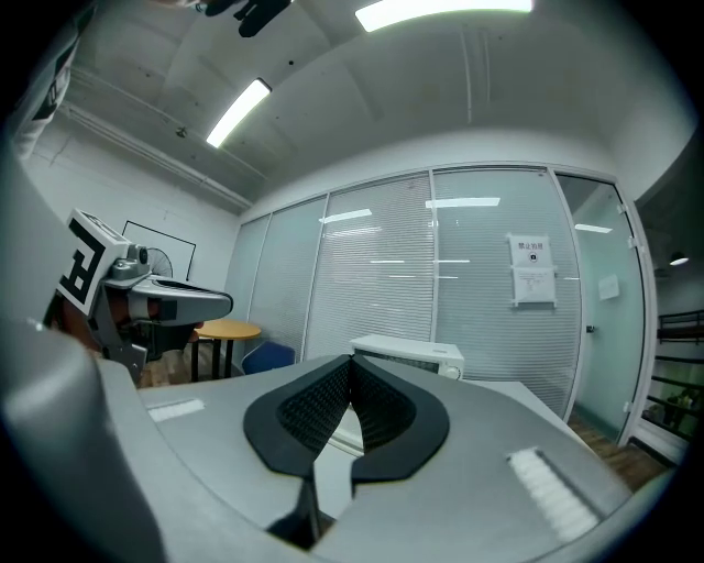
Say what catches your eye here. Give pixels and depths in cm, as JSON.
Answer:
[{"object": "toaster oven", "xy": [407, 353], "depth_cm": 50.7}]

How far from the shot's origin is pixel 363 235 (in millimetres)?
1407

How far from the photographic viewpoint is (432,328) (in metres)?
0.983

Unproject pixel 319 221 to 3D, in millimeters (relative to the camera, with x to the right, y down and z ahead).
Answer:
(-357, -576, 1705)

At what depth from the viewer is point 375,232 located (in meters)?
1.361

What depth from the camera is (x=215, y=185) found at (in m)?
1.974

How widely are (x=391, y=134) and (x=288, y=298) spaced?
2.159 meters

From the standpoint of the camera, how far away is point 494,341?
2.607ft

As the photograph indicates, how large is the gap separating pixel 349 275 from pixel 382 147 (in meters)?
1.458

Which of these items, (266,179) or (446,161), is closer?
(446,161)

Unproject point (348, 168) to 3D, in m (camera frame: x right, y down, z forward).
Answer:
(-0.055, -1.218, 1.702)

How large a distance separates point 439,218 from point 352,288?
872 millimetres

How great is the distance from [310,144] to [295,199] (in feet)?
3.796

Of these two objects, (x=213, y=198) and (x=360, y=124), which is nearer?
(x=360, y=124)

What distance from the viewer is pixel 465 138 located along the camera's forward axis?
1.110 metres

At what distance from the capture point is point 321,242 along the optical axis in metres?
1.617

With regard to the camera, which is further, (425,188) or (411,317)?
(425,188)

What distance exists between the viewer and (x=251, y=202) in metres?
2.750
